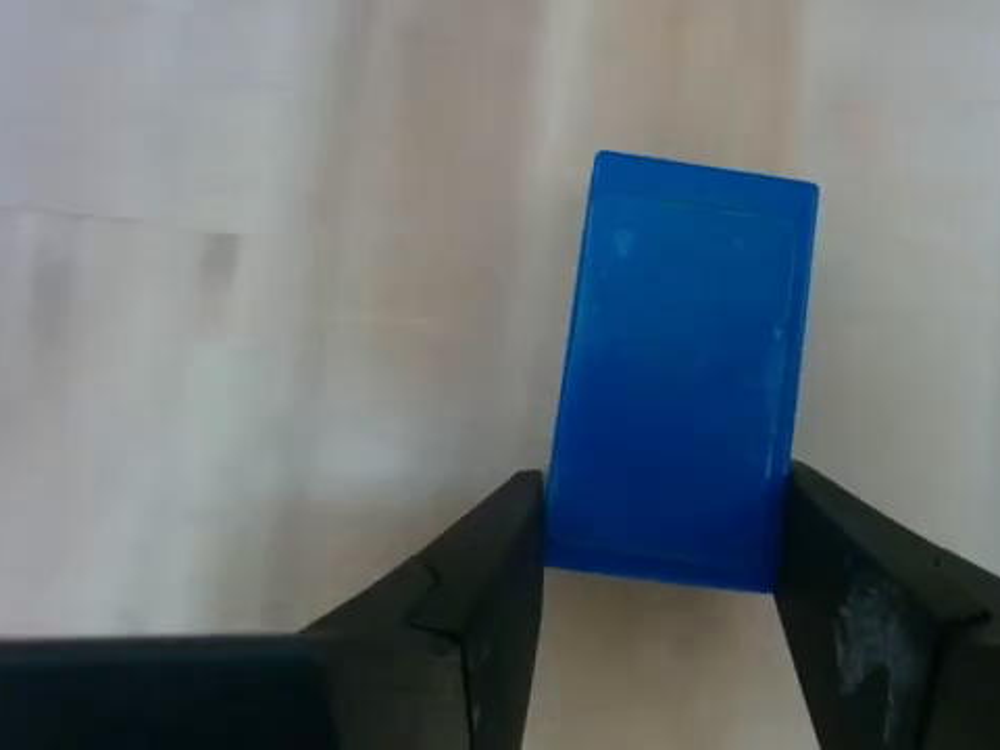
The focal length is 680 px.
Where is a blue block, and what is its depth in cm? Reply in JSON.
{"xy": [688, 319], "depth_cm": 10.1}
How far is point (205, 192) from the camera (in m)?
0.12
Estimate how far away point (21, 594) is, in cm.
10.7
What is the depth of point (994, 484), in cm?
12.1
